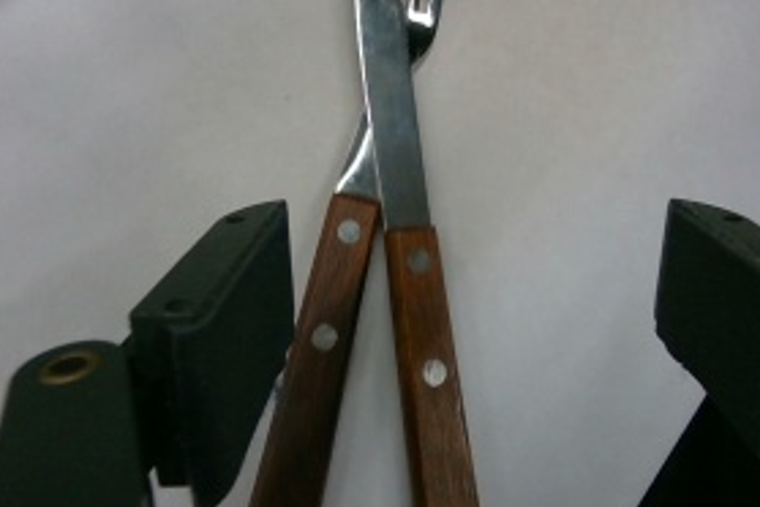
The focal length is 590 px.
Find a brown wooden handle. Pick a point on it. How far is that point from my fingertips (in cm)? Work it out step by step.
Where the fingertips would meet: at (480, 236), depth ≈ 11.4 cm
Brown wooden handle: at (439, 462), depth ≈ 13.9 cm
Ahead = object depth − fingertip depth = 13.9 − 11.4 = 2.5 cm
Right of the fingertips ≈ -0.7 cm
Down from the fingertips ≈ 5.5 cm
Total distance = √(ahead² + right² + down²) = √(2.5² + (-0.7)² + 5.5²) = 6.1 cm
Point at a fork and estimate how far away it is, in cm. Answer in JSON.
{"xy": [301, 442], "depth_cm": 13.4}
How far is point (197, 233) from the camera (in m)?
0.153
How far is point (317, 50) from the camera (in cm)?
17.5
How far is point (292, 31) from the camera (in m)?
0.176
